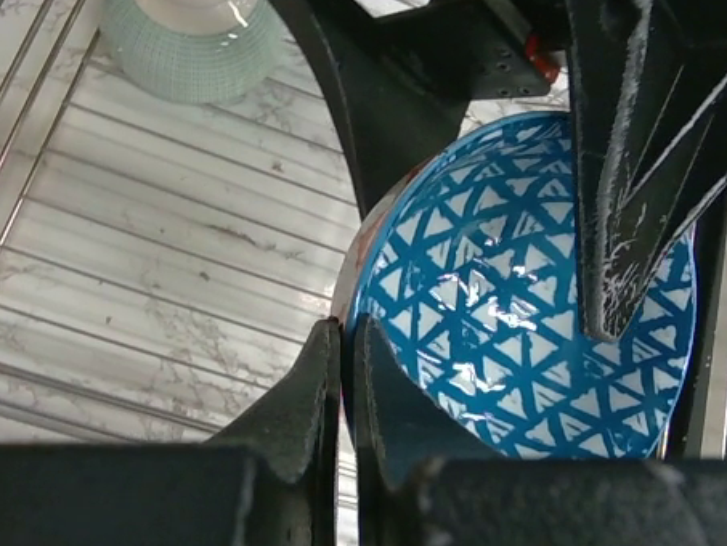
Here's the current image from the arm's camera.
What distance separates the rack at (x=74, y=268) from the camera?
Options: 36.0 centimetres | 17.2 centimetres
36.0 centimetres
From the camera, how far is the pale green bowl at (x=186, y=12)?
Options: 89.4 centimetres | 53.9 centimetres | 32.6 centimetres | 148.0 centimetres
32.6 centimetres
Which of pixel (x=515, y=437) and pixel (x=446, y=68) is at the front, depth-wise?
Options: pixel (x=515, y=437) | pixel (x=446, y=68)
pixel (x=515, y=437)
What's the depth to pixel (x=645, y=121)?
Options: 9.8 centimetres | 15.1 centimetres
15.1 centimetres
At what distance from the camera does pixel (x=673, y=288) appear?
Options: 2.8 centimetres | 18.8 centimetres | 5.3 centimetres | 10.0 centimetres
18.8 centimetres
